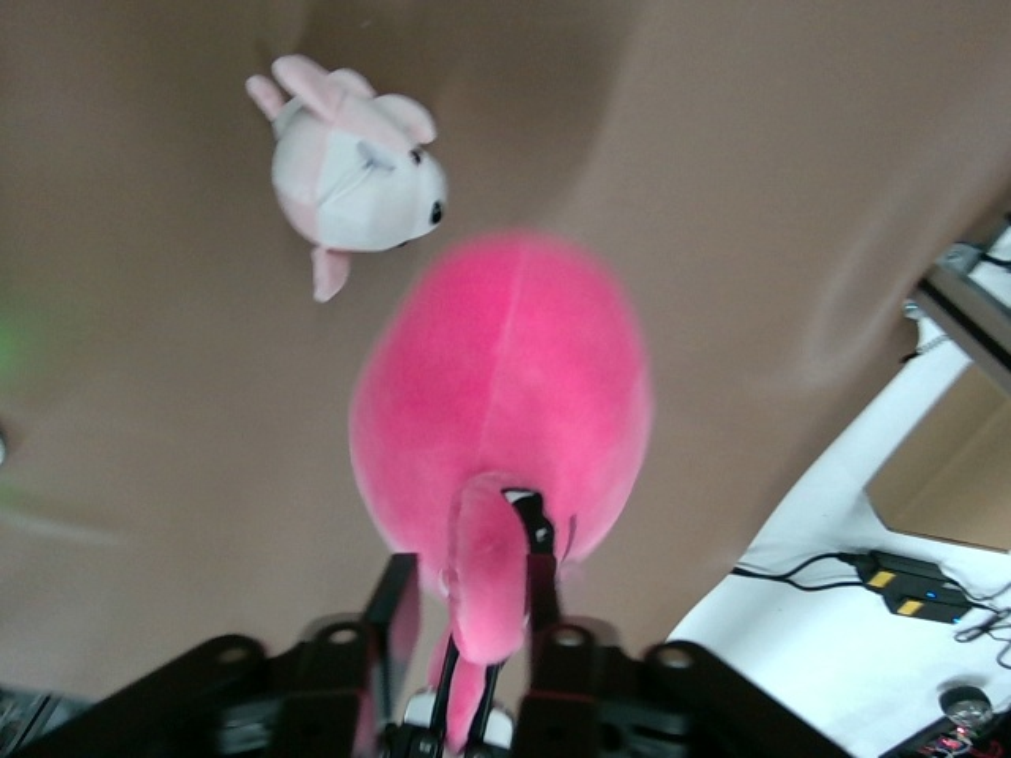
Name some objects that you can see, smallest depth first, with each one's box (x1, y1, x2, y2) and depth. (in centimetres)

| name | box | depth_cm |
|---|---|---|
| cardboard box | [867, 365, 1011, 551] | 67.0 |
| black power adapter | [853, 551, 973, 624] | 84.0 |

